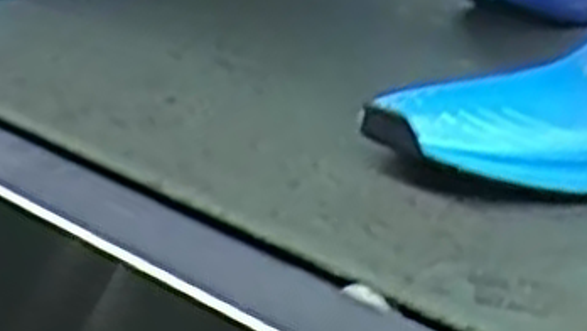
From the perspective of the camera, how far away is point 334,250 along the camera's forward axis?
0.452 meters

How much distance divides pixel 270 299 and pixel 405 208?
122 millimetres

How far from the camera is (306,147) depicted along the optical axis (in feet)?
1.811

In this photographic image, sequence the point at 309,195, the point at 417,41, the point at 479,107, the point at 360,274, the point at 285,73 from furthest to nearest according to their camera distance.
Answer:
the point at 417,41, the point at 285,73, the point at 479,107, the point at 309,195, the point at 360,274

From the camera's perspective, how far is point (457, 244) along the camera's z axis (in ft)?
1.513

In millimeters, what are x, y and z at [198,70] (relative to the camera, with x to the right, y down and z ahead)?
(-51, -51, 655)

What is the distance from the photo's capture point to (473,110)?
0.587 metres

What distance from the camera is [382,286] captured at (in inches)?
16.90

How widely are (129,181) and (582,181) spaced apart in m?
0.197

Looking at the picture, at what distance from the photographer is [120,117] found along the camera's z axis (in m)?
0.587

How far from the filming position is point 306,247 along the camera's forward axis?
456 millimetres

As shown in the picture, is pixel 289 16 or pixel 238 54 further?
pixel 289 16

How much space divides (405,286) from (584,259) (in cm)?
8.1

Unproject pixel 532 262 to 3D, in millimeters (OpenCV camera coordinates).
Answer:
(89, 36, 449)

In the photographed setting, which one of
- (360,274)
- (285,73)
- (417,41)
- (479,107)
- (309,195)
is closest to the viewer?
(360,274)

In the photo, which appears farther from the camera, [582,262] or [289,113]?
[289,113]

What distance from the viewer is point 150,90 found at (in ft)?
2.026

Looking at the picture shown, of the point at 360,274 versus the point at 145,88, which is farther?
the point at 145,88

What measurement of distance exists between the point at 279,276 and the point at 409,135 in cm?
11.0

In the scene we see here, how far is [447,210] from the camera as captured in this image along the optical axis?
503mm

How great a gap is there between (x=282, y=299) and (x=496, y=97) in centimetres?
24.5

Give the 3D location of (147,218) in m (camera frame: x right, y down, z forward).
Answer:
(-0.054, 0.020, 0.453)

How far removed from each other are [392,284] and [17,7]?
440mm
